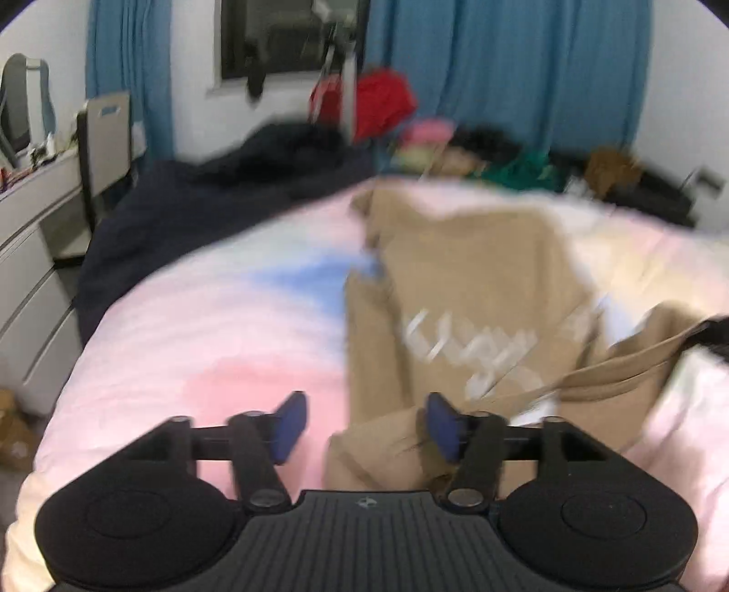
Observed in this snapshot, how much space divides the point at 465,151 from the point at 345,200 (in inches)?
38.95

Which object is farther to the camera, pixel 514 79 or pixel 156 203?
pixel 514 79

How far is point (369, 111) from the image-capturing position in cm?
113.2

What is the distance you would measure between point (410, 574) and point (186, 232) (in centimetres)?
49.2

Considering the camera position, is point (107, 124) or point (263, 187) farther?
point (107, 124)

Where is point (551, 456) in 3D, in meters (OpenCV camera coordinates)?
(0.045, 0.034, 0.071)

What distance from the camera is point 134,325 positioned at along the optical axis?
294 mm

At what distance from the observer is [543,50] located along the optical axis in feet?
3.889

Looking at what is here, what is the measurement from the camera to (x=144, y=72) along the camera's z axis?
112.5cm

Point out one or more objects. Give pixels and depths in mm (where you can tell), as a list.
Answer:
- tan sweatshirt (474, 292)
- stretched tan sleeve (638, 364)
- pastel bed cover (219, 328): 295 mm

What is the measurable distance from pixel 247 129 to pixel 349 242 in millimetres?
1502

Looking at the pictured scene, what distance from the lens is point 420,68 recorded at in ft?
4.085

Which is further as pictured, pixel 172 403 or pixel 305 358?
pixel 305 358

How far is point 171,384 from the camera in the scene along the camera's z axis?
0.801 ft

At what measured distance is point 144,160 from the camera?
4.561 ft

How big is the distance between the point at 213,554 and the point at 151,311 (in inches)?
13.51

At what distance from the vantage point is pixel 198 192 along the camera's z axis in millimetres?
423

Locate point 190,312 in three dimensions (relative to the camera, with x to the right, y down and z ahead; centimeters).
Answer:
(-18.1, -0.5, 31.0)
